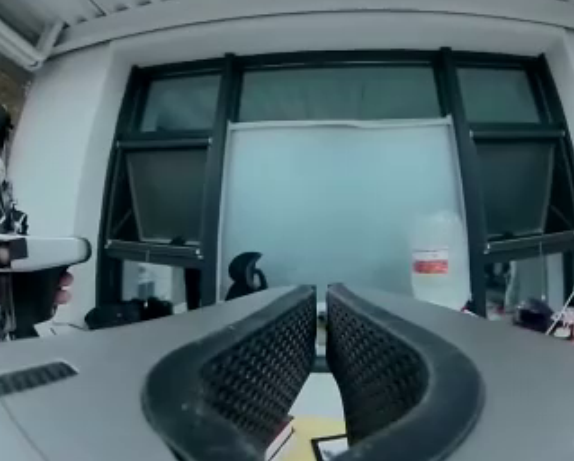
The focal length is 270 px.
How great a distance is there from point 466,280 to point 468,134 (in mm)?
1045

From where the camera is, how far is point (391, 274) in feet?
5.631

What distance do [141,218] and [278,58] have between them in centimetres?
170.6

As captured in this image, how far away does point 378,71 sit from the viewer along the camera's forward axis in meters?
1.789

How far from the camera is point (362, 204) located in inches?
68.72

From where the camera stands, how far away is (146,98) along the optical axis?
2.152m

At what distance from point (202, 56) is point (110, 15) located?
95.1 cm

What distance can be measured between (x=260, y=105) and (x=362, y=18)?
1.021 m

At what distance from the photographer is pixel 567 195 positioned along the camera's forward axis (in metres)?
1.414

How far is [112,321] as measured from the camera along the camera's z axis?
1754mm

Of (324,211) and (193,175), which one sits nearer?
(324,211)

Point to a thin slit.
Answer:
(324, 307)

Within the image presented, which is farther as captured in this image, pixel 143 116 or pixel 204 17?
pixel 143 116

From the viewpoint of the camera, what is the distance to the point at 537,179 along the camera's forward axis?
1.568 meters

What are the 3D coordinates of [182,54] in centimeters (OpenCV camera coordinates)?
(-90.8, -136.1, 185.2)

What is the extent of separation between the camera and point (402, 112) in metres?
1.772

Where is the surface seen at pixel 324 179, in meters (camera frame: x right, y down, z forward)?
(0.251, -0.338, 1.788)
